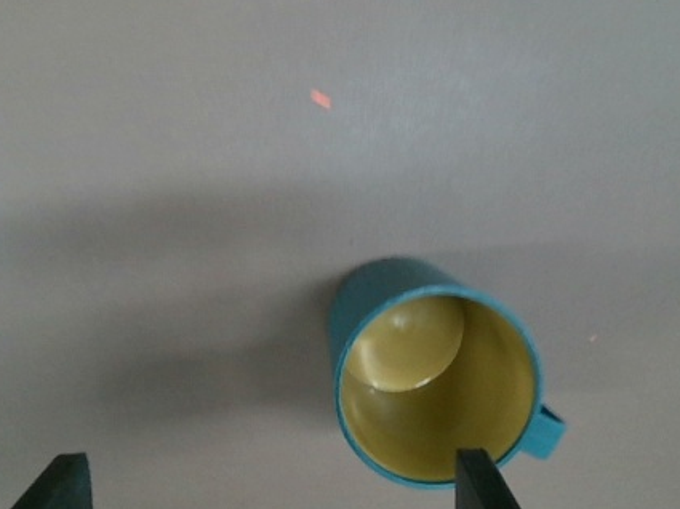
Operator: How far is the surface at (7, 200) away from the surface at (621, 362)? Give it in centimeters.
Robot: 34.0
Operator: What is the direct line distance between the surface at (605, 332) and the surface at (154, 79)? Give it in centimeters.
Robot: 27.5
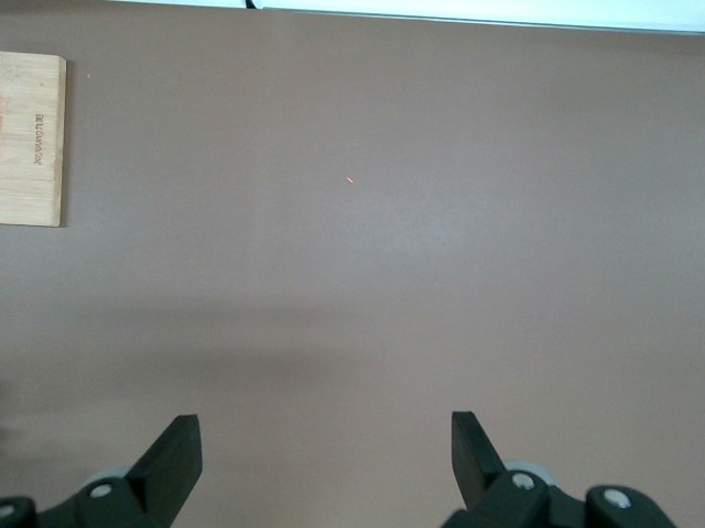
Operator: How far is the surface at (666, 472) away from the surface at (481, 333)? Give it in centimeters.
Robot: 35.4
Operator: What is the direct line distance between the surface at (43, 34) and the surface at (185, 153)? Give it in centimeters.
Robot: 26.1
